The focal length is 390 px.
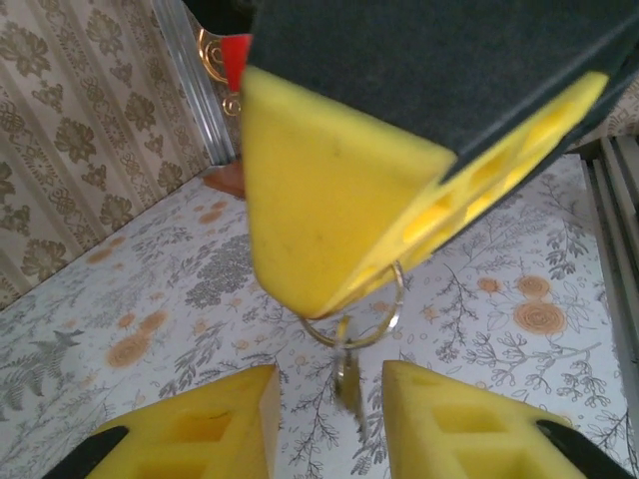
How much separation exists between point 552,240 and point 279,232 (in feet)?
1.402

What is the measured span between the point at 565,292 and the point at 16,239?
0.693 meters

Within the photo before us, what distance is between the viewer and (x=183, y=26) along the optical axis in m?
0.761

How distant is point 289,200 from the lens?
0.198 ft

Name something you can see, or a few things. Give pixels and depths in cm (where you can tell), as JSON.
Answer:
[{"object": "key ring", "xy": [387, 314]}, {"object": "table", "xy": [519, 299], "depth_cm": 35.1}]

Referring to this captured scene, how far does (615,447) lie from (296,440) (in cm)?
20.6

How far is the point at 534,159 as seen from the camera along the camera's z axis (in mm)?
72

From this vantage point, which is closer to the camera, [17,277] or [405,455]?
[405,455]

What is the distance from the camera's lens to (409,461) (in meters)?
0.066

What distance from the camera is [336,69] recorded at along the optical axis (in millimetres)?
53

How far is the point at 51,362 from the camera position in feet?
1.367

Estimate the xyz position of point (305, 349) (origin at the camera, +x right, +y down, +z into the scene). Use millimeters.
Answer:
(-16, 100, 356)

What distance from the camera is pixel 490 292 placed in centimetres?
36.6

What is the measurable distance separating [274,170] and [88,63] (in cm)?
74.0

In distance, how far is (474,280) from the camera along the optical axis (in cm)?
38.4

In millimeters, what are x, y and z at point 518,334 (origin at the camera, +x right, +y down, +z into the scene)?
(162, 79, 320)

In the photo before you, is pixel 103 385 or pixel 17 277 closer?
pixel 103 385

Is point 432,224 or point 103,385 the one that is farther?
point 103,385
